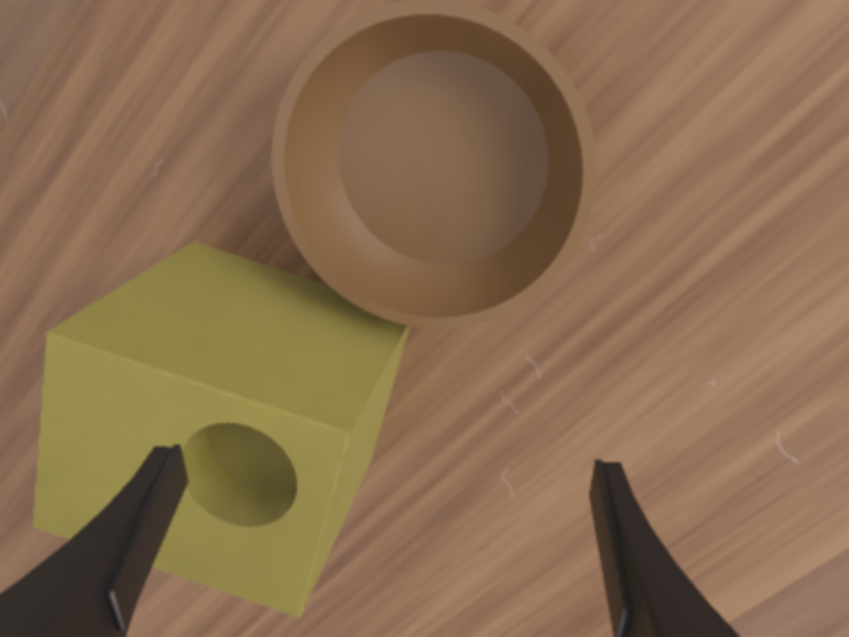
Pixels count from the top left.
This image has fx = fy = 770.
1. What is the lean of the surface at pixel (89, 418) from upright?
90 degrees
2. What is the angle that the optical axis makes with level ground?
66 degrees
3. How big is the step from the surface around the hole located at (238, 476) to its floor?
0.014m
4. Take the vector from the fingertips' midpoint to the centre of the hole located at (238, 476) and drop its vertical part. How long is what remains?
0.055m
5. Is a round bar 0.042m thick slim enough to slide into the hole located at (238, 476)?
No
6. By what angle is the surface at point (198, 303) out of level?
90 degrees
